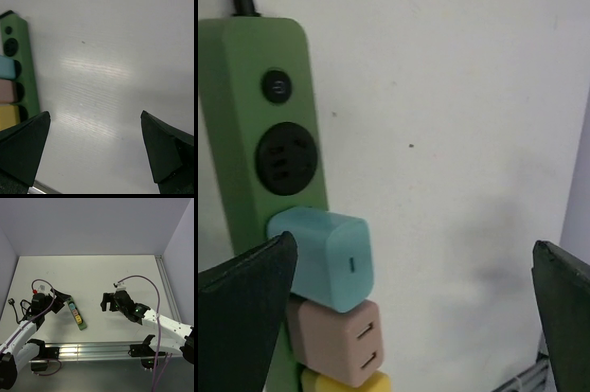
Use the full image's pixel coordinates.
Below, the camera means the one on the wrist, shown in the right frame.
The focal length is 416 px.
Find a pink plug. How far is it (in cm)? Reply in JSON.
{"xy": [339, 339], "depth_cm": 19.4}
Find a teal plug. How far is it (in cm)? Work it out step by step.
Location: (322, 258)
Edges: (320, 210), (320, 304)
Span in the image = 304 - 210 = 94 px
Real span ≈ 4.4 cm
Depth = focal length × real span / span in the image = 416 × 4.4 / 94 = 19.5 cm
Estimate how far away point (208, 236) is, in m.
0.208
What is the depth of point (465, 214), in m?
0.436
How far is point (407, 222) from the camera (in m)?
0.349
